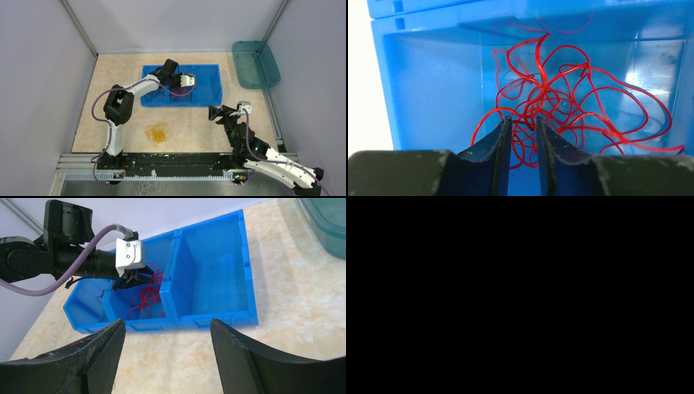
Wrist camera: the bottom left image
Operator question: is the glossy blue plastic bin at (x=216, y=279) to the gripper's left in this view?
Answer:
No
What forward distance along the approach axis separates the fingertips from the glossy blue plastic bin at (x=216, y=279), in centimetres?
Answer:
23.6 cm
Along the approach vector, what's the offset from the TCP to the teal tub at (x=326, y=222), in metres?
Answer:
0.215 m
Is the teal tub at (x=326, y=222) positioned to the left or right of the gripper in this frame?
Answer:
Right
